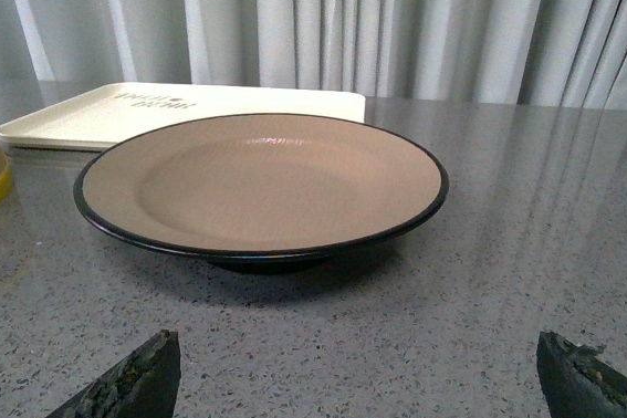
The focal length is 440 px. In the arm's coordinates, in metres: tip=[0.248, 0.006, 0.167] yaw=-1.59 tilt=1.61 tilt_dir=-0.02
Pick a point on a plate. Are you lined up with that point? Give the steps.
Plate: pixel (244, 192)
Spot straight below the gripper: below the image
Gap right in the image ≈ -0.058 m
Gap up in the image ≈ 0.216 m
Image right, in the arm's axes = (cos(yaw), sin(yaw)) = (cos(-1.59), sin(-1.59)) = (-0.019, -1.000)
Image up, in the arm's axes = (-sin(yaw), cos(yaw)) = (1.000, -0.019)
Move = gap right × image right + gap up × image up = -0.058 × (-0.019, -1.000) + 0.216 × (1.000, -0.019) = (0.217, 0.054) m
Target = tip + move = (0.248, 0.006) + (0.217, 0.054) = (0.465, 0.060) m
Length of the move = √(0.217² + 0.054²) = 0.224 m
Lined up (within 0.02 m)? 0.224 ≥ 0.02, so no
